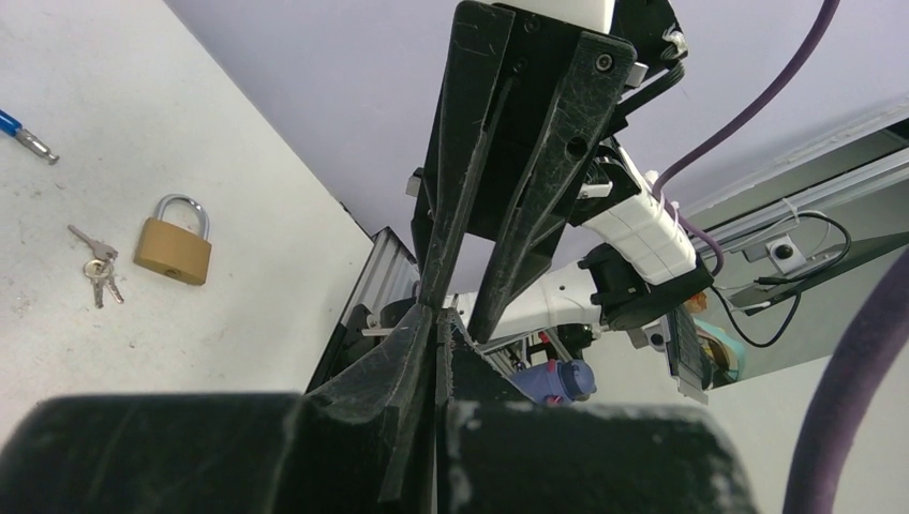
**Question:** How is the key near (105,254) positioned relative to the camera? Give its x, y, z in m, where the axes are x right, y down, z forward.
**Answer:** [-0.313, -0.008, 0.415]

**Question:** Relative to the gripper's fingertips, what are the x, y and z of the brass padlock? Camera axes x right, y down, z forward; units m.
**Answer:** [-0.272, -0.028, 0.307]

